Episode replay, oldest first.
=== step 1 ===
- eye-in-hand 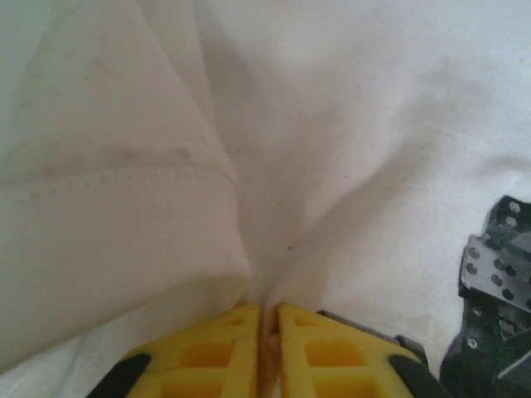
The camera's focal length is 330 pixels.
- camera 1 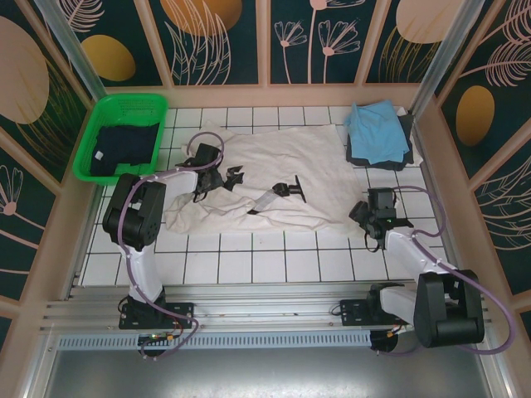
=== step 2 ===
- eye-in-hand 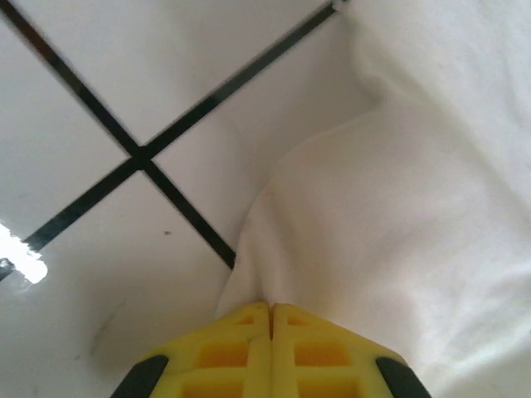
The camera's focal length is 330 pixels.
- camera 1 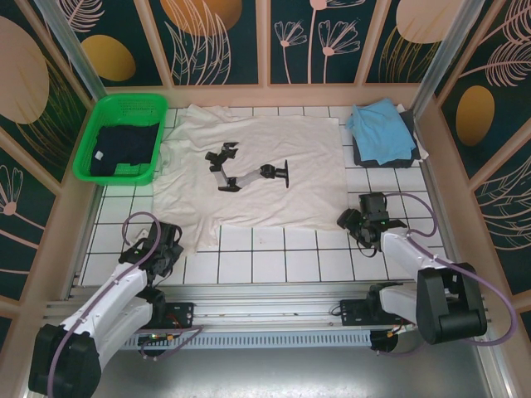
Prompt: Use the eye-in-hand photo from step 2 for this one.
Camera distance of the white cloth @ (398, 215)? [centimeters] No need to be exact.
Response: 11cm from the camera.

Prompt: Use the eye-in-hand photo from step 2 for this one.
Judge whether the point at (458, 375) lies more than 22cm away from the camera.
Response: No

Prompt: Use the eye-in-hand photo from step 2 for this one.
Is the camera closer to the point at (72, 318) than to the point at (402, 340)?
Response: Yes

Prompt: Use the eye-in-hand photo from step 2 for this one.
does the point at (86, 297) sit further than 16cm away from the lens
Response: No

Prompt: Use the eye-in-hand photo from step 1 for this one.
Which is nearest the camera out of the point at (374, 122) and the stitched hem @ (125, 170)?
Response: The stitched hem @ (125, 170), it seems.

